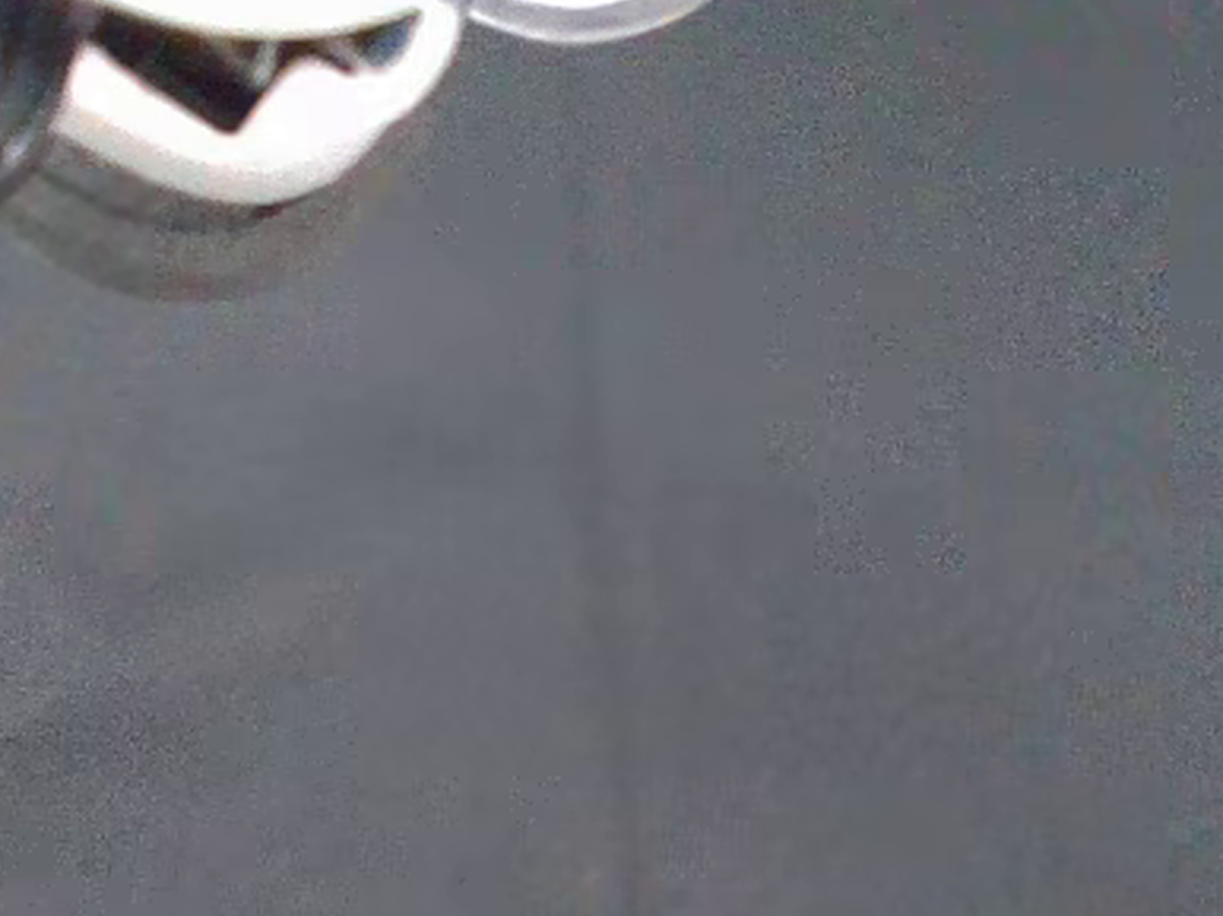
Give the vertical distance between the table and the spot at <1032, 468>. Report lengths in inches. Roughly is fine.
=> It's 0 inches up.
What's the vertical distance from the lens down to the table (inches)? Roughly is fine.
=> The camera is at 11 inches.
